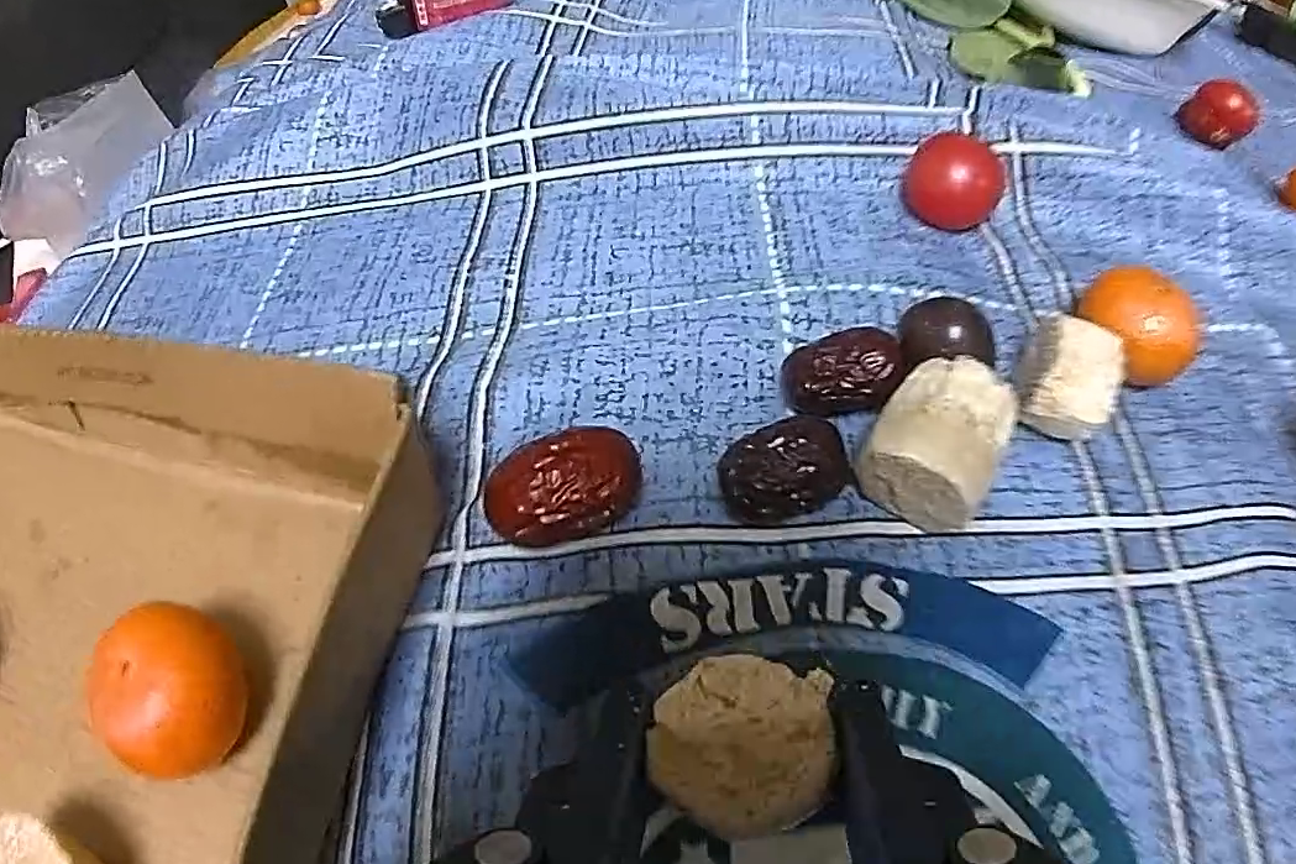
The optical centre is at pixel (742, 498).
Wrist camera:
Give three numbers, x, y, z, in cm: the position of the white chunk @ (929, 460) relative to the camera, with axes x right, y down, z forward. Answer: (3.4, -0.8, 13.9)
